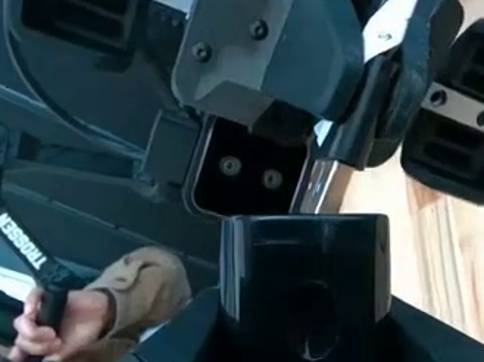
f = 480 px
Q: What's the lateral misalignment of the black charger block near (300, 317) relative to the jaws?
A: Left by 3 millimetres.
